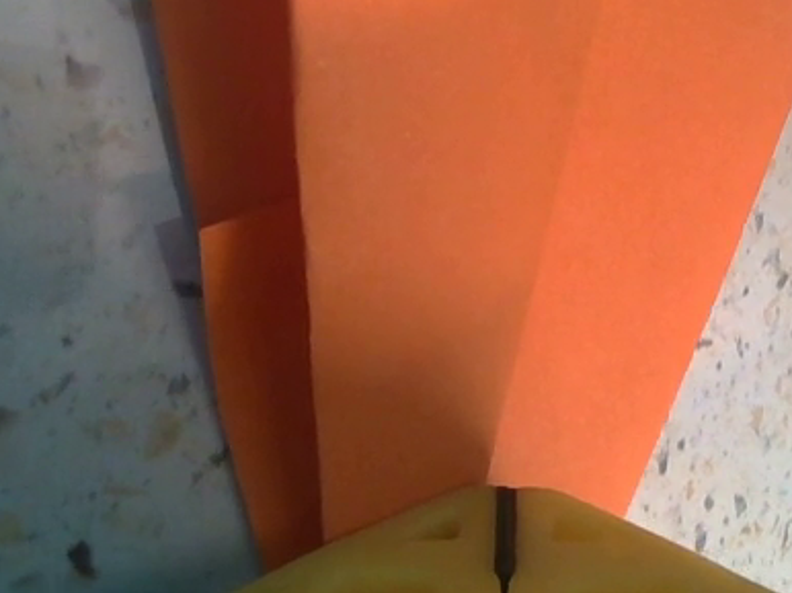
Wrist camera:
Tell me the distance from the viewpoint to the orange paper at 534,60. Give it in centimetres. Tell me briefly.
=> Around 9.3 cm.
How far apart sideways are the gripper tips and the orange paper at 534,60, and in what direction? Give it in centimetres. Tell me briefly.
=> Maybe 0.3 cm to the right.
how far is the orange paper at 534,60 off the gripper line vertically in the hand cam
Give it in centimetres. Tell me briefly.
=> That's 4.9 cm up, gripper frame.
